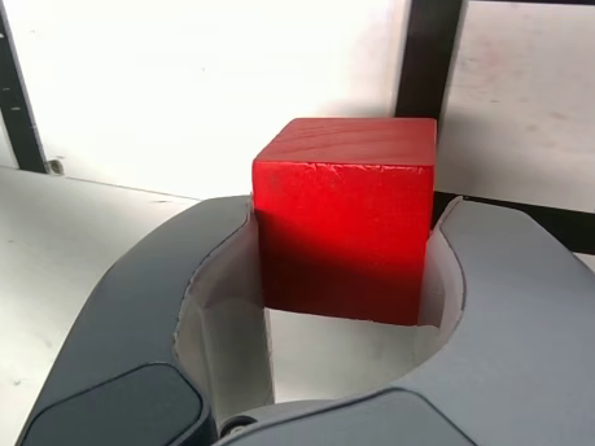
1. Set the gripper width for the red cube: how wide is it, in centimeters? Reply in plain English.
The physical width of the red cube comes out to 3.9cm.
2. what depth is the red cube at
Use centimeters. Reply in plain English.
The range from the camera to the red cube is 10.9cm.
